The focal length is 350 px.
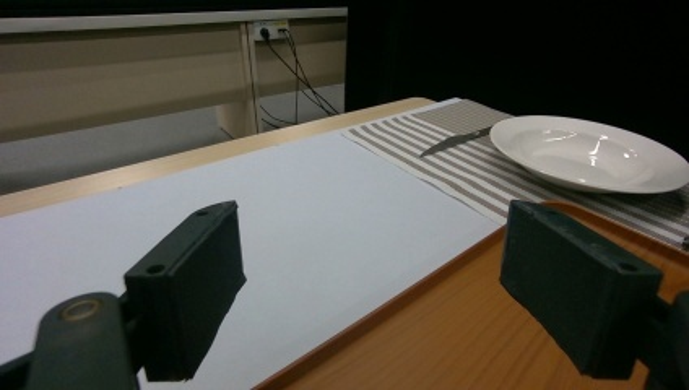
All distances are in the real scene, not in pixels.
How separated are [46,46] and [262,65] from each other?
0.702 metres

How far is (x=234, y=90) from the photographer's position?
1.457 m

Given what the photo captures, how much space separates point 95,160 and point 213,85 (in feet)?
3.161

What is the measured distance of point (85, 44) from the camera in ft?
3.666

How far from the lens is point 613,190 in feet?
1.181

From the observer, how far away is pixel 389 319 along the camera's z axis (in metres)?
0.255

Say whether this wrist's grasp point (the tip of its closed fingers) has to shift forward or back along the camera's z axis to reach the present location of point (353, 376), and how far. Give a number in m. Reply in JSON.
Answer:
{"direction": "forward", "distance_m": 0.104}

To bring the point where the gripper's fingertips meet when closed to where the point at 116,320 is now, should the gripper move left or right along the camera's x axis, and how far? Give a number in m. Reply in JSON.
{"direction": "left", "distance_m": 0.047}

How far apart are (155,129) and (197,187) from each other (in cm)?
212.7

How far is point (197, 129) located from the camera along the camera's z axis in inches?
88.66

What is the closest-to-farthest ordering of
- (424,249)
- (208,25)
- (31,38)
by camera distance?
1. (424,249)
2. (31,38)
3. (208,25)

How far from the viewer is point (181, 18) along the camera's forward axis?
47.97 inches

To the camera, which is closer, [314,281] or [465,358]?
[465,358]

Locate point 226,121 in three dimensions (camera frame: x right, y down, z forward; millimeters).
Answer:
(-694, -437, 2071)

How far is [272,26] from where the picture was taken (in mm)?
1425

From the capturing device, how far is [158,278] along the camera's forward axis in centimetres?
6.3

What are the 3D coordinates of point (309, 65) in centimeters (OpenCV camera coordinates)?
(-16.0, -58.9, 160.1)

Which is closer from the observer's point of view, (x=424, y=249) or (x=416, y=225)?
(x=424, y=249)

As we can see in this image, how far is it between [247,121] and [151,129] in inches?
35.28

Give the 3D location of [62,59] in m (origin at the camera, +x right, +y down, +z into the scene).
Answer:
(-0.887, -0.428, 1.099)

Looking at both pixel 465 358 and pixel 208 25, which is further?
pixel 208 25

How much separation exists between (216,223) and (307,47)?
1622mm

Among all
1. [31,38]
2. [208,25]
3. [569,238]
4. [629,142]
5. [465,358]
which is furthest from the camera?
[208,25]

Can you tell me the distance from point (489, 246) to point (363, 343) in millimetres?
159

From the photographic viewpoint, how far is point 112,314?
0.192 feet

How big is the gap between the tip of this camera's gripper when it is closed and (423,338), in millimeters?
163

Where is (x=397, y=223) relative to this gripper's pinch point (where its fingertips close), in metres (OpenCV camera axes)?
(0.044, 0.021, 0.245)
